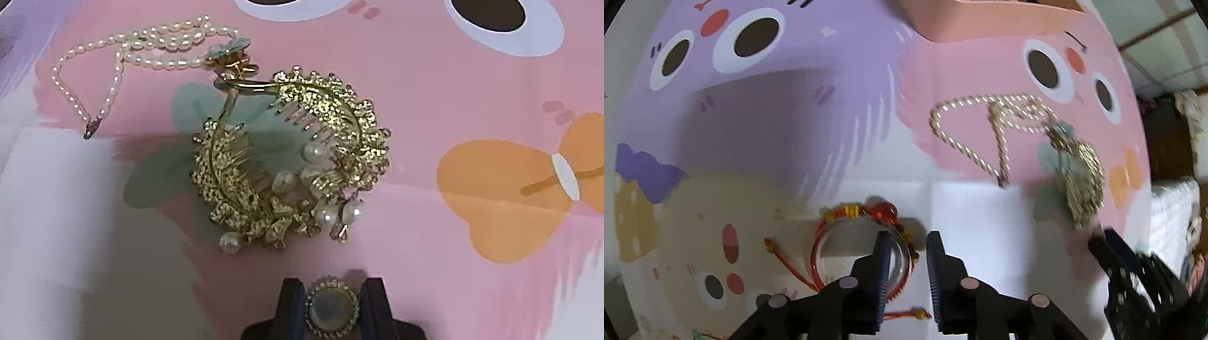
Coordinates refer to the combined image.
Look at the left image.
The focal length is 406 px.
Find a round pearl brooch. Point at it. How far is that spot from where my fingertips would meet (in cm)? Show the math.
Where the fingertips would meet: pixel (333, 296), depth ≈ 12.9 cm
Round pearl brooch: pixel (332, 312), depth ≈ 12.5 cm
Ahead = object depth − fingertip depth = 12.5 − 12.9 = -0.4 cm
Right of the fingertips ≈ -0.1 cm
Down from the fingertips ≈ 0.4 cm
Total distance = √(ahead² + right² + down²) = √((-0.4)² + (-0.1)² + 0.4²) = 0.6 cm
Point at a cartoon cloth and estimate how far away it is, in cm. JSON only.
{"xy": [496, 100], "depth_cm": 16.1}
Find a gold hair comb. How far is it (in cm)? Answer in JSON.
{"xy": [361, 142], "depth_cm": 14.8}
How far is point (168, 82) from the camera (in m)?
0.170
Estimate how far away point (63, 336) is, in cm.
12.4
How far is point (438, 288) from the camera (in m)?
0.130
